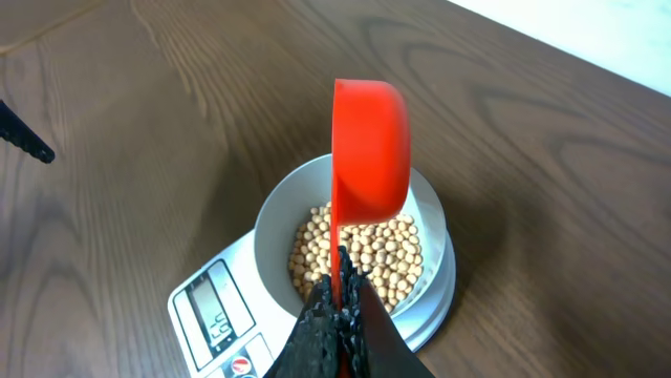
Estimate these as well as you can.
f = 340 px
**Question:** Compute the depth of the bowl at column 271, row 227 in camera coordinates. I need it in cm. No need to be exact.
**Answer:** 23cm

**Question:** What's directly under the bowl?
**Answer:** A white digital scale

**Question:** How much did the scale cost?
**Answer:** Can't tell from the photo.

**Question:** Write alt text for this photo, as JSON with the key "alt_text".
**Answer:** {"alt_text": "A gripper with an orange-red piece in front of a bowl of dried beans or peas on a white digital scale, on a wood-grain table"}

